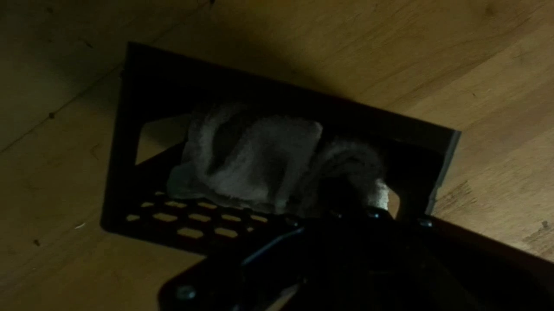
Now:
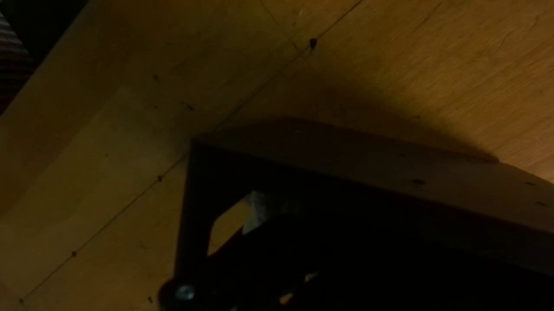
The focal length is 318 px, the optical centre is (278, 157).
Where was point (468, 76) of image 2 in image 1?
[331, 43]
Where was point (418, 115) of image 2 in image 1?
[294, 71]
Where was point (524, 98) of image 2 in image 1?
[366, 64]
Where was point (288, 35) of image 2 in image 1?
out of view
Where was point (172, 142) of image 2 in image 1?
[67, 79]
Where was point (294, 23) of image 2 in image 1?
out of view
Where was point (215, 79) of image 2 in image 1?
[117, 19]
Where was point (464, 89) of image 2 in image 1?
[328, 53]
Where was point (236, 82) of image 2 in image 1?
[139, 25]
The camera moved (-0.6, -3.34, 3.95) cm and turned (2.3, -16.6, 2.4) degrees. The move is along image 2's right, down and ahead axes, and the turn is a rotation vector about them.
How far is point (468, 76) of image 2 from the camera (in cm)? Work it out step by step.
In image 1: (331, 43)
Lens distortion: small
Without the rotation = (331, 43) rotated by (-2.3, 16.6, -2.4) degrees = (427, 43)
Parallax in x = 427 - 468 = -41 px
Pixels from centre = 427 - 278 = 149 px
Depth = (focal length · move right - pixels from centre · move ahead) / parallax = (318 · (-0.6) - 149 · 3.95) / (-41) = (-190.8 - 588.55) / (-41) = -779.35 / (-41) = 19.0 cm
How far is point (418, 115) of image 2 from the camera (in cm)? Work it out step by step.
In image 1: (294, 71)
Lens distortion: small
Without the rotation = (294, 71) rotated by (-2.3, 16.6, -2.4) degrees = (386, 78)
Parallax in y = 78 - 115 = -37 px
Pixels from centre = 78 - 157 = -79 px
Depth = (focal length · move down - pixels from centre · move ahead) / parallax = (318 · (-3.34) - (-79) · 3.95) / (-37) = (-1062.12 - (-312.05)) / (-37) = -750.07 / (-37) = 20.3 cm
